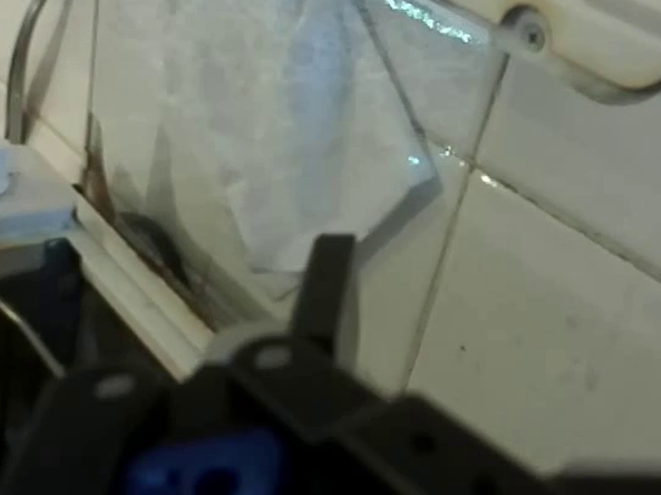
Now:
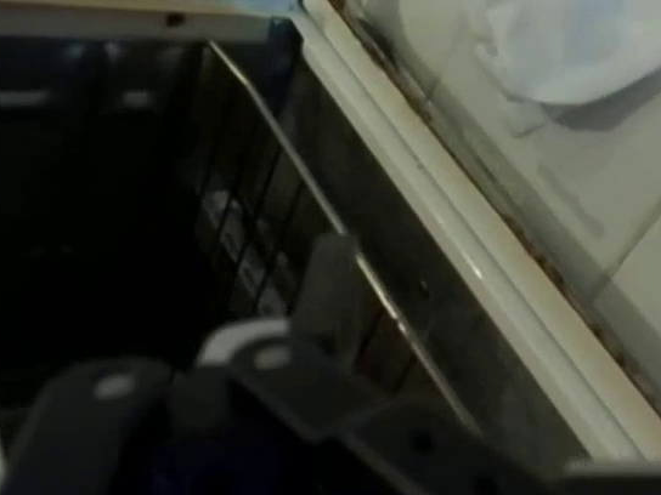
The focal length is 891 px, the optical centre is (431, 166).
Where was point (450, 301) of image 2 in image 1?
hidden
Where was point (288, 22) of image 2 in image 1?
[64, 241]
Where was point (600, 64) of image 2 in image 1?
[336, 219]
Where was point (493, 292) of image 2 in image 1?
hidden
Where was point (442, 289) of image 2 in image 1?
hidden
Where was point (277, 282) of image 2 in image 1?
out of view
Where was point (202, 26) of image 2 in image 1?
out of view
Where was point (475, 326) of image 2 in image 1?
out of view
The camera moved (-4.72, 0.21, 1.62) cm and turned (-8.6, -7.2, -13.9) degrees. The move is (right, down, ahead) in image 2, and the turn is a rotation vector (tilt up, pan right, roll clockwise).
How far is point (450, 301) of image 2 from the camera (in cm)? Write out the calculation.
Same point in image 1: hidden, so can't triangulate
Depth ~ 33.2 cm
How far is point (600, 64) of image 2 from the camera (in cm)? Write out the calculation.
Same point in image 1: (336, 219)
Lens distortion: small
With the camera's turn undone = (336, 219) rotated by (8.6, 7.2, 13.9) degrees = (454, 75)
Shift in x = 454 - 600 = -146 px
Pixels from centre = 454 - 431 = 23 px
Depth = (focal length * move right - pixels from centre * move ahead) / shift = (891 * (-4.72) - 23 * 1.62) / (-146) = (-4205.52 - 37.26) / (-146) = -4242.78 / (-146) = 29.1 cm
